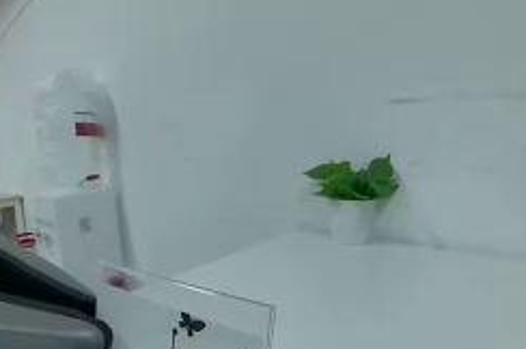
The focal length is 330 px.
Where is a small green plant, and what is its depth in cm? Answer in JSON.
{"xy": [341, 182], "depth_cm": 63.7}
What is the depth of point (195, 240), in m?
1.060
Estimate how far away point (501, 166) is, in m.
0.527
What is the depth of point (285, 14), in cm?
72.7
